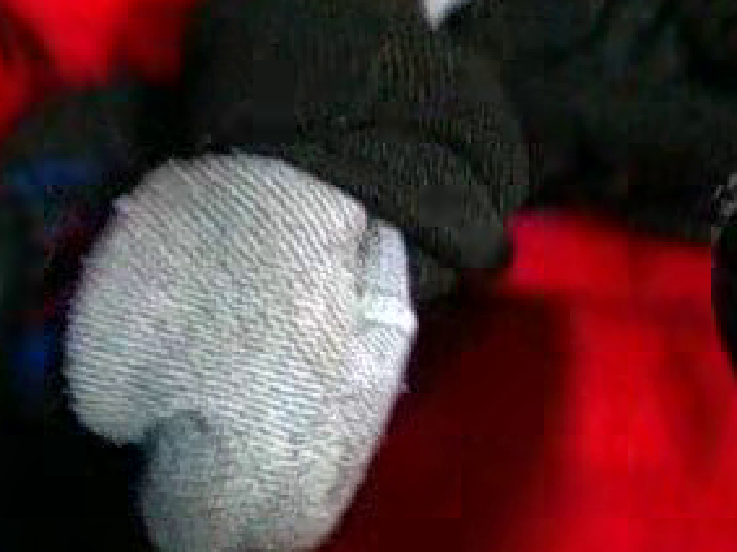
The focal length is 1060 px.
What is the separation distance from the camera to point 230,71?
100mm

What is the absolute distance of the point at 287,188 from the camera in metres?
0.09

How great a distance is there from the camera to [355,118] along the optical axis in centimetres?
9.6

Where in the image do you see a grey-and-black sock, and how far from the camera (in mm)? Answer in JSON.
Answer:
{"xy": [269, 298], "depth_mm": 85}

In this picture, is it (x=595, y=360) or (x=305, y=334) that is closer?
(x=305, y=334)

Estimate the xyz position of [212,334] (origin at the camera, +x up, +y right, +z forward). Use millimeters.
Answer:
(-4, -12, 83)

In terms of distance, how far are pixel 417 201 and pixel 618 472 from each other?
0.150ft

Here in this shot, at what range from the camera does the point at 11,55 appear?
11.3 centimetres

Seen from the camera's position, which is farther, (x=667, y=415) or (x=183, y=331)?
(x=667, y=415)

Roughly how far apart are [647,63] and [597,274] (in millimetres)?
26

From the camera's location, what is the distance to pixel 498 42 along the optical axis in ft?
0.40

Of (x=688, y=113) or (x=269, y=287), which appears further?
(x=688, y=113)

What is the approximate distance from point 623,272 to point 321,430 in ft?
0.20

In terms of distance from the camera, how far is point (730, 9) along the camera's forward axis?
121 mm

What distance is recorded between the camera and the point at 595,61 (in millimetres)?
122

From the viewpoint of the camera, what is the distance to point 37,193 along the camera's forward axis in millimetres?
95

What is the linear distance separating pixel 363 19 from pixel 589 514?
6.0cm

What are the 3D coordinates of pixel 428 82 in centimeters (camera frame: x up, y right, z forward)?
(1.9, 0.6, 10.1)
